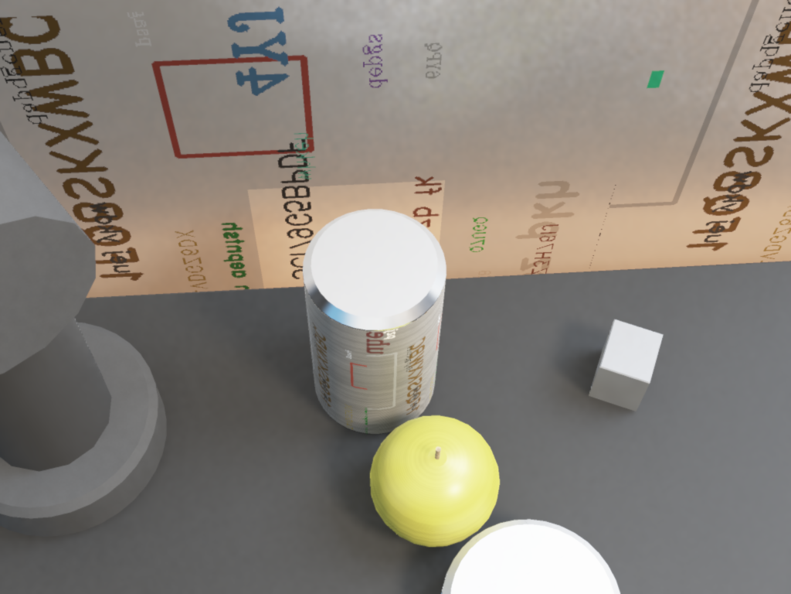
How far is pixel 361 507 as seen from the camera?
56.4 centimetres

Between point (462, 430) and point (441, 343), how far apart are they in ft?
0.308

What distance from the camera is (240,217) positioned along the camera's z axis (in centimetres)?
64.4

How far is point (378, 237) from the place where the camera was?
50.5 cm

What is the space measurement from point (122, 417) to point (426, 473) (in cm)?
15.9

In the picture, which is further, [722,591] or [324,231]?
[722,591]

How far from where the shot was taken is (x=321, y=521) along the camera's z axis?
56.0 cm

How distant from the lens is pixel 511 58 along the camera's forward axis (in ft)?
1.785

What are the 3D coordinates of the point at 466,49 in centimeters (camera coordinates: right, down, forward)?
(3.5, -12.2, 53.7)

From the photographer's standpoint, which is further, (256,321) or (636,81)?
(256,321)

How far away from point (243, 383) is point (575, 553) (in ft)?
0.664

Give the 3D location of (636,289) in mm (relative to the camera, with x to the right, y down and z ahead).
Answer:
(141, -4, 636)

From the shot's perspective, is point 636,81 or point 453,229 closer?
point 636,81

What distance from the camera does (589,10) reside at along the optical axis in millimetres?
520

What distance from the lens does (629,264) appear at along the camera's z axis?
72.0cm

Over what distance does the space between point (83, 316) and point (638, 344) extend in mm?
310

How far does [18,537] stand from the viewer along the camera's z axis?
55.4 cm

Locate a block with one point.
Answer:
(626, 365)
